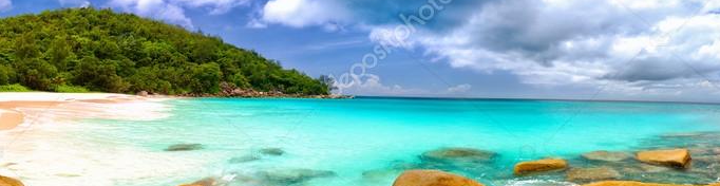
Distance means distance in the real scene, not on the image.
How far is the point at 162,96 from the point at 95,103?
3153cm

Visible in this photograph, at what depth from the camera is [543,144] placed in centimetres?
1956

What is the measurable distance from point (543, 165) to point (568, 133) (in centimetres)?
1479

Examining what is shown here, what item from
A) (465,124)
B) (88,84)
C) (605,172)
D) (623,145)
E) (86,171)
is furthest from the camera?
(88,84)

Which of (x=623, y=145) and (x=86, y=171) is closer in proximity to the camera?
(x=86, y=171)

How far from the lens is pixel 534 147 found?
18.4 metres

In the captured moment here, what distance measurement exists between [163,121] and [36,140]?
10161 mm

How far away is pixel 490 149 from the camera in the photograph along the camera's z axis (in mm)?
16918

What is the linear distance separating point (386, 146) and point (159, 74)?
225ft

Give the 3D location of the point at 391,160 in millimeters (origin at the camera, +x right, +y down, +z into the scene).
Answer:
(933, 2078, 14133)

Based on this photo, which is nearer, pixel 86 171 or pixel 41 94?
pixel 86 171

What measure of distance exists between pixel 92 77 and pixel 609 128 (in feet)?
206

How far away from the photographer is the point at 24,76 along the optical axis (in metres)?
50.8

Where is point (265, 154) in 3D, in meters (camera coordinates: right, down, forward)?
(-2.82, 1.83, 13.30)

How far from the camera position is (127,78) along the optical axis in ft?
229

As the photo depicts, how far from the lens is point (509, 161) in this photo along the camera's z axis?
14.1m

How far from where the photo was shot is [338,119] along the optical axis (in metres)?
32.9

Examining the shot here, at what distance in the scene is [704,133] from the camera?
82.9ft

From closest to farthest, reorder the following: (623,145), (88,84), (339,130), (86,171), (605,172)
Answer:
(86,171) → (605,172) → (623,145) → (339,130) → (88,84)

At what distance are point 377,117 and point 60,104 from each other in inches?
923

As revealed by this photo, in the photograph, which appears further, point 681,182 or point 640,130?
point 640,130

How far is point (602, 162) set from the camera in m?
13.6

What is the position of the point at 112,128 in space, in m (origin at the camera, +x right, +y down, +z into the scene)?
(-9.73, 1.39, 17.31)
